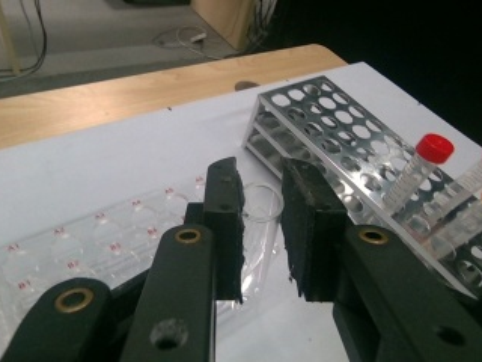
Give your best guess for how wide the red cap at (x=436, y=148) is. (in inches)
0.8 inches
I want to know how far the red cap at (x=436, y=148) is from the camera. (in inches)
8.5 inches
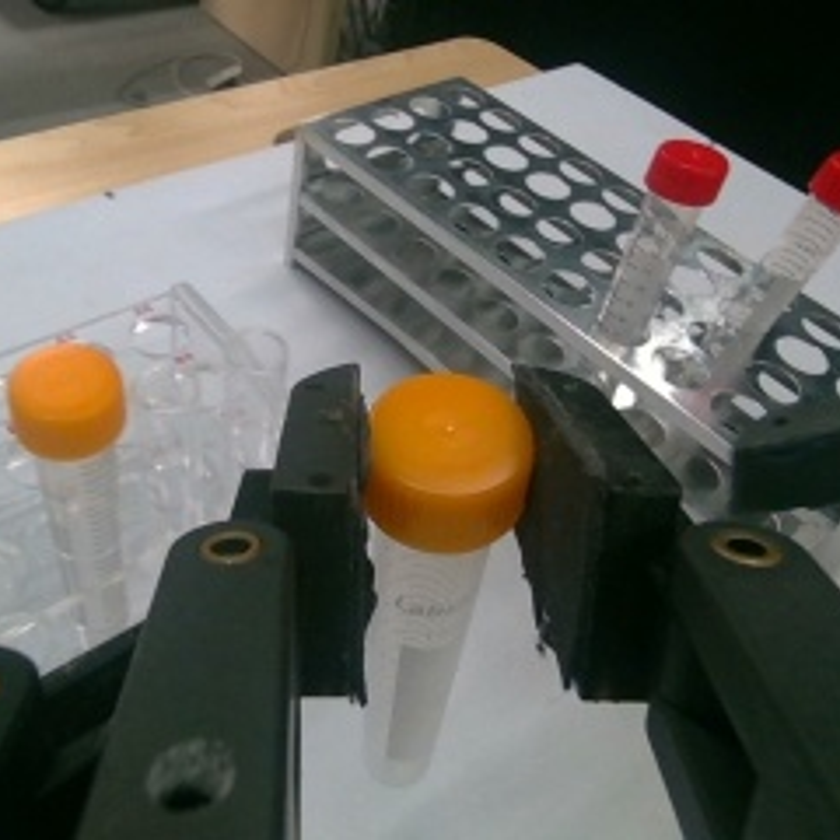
Give your best guess for how wide the orange cap at (x=64, y=376) is. (in inches)
0.7 inches
I want to know how far the orange cap at (x=64, y=376) is from the camera. (in inches)
5.6 inches
